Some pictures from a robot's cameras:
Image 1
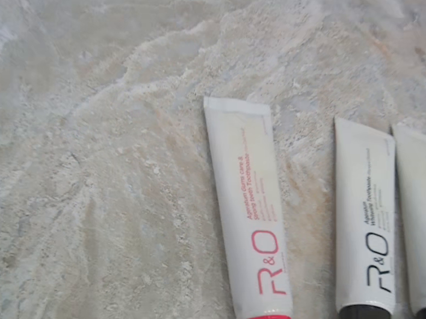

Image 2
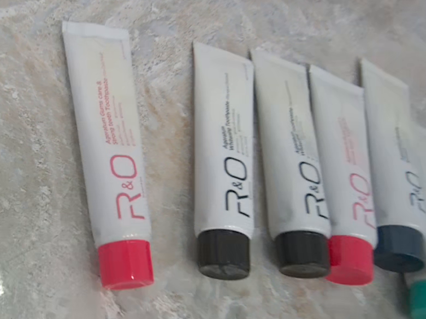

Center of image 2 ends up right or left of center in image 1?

right

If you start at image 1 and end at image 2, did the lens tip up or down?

down

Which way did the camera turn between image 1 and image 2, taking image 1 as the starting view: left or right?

right

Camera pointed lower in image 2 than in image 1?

yes

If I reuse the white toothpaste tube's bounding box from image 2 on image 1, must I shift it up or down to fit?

down

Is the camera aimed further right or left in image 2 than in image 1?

right

